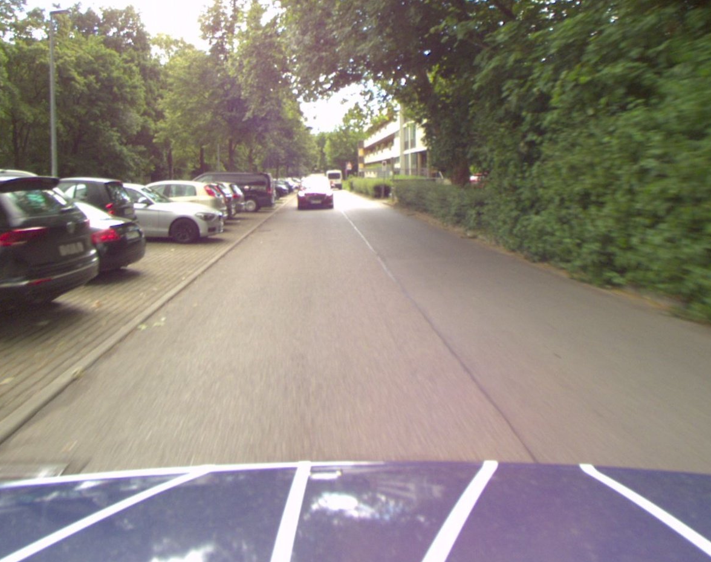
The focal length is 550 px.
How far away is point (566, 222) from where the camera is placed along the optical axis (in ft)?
25.0

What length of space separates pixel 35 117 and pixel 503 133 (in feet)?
90.1

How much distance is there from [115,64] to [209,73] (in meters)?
10.9

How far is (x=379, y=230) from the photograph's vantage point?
16.2 meters

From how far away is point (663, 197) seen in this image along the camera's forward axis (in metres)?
5.46

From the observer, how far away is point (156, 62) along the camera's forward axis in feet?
125

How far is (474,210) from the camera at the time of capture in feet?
43.4

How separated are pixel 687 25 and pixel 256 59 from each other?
15175 mm

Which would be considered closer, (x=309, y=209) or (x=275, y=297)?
(x=275, y=297)

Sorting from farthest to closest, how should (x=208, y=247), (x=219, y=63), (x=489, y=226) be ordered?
1. (x=219, y=63)
2. (x=208, y=247)
3. (x=489, y=226)

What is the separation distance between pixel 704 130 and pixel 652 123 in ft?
4.18

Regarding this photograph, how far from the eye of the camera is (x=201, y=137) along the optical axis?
27576 mm

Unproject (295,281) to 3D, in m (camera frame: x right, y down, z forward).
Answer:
(-1.00, -0.02, 8.84)

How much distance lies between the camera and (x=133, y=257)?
832 cm

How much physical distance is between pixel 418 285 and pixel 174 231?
6927 millimetres

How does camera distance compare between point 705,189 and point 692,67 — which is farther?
point 692,67

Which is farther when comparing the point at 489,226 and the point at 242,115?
the point at 242,115

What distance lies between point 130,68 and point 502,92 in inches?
1221

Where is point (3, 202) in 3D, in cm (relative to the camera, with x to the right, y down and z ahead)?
(-358, -77, 519)

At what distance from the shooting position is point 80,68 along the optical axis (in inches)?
1180

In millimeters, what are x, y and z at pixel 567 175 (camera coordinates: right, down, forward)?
(2596, -1343, 7025)

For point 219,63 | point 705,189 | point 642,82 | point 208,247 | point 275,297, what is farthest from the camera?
point 219,63

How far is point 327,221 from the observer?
20132 millimetres
